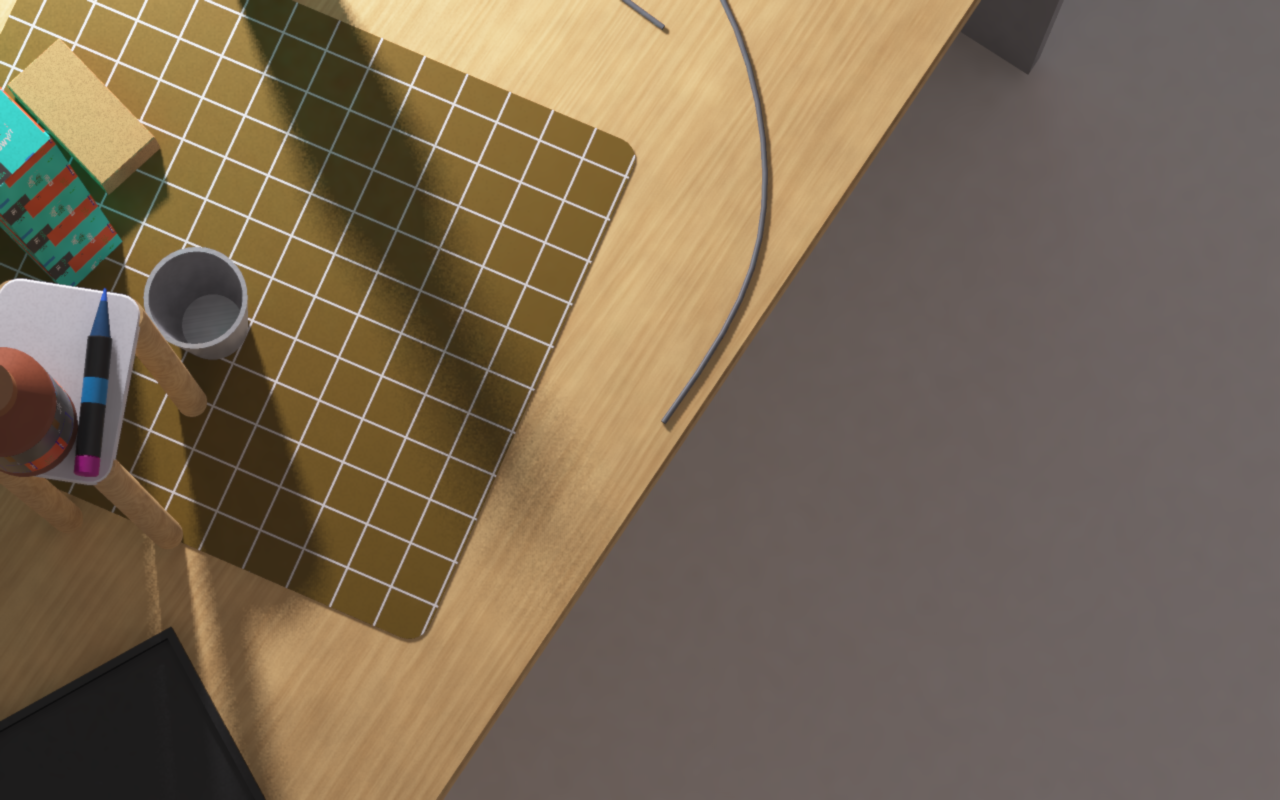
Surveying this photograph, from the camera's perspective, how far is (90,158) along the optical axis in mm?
2300

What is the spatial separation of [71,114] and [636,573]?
978mm

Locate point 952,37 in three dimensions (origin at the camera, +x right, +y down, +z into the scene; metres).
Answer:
(0.213, -0.247, 2.348)

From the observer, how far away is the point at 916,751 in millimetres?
3109

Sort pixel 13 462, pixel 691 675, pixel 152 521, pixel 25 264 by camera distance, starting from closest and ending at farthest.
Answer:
1. pixel 13 462
2. pixel 152 521
3. pixel 25 264
4. pixel 691 675

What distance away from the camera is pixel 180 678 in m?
2.268

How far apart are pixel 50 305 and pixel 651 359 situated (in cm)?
46.3

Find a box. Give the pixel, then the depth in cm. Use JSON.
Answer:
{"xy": [84, 116], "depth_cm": 230.5}

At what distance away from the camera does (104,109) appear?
90.77 inches

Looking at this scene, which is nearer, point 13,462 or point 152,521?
point 13,462

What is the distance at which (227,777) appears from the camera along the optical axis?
225.7 centimetres

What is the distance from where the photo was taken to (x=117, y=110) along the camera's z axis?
2.305 metres

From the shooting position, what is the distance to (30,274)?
2.317 metres

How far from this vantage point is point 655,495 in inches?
123.99

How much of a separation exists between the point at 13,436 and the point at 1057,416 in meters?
1.458

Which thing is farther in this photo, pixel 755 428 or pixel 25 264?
pixel 755 428

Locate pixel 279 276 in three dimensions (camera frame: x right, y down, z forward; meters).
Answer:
(-0.242, -0.083, 2.316)

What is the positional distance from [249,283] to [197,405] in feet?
0.317
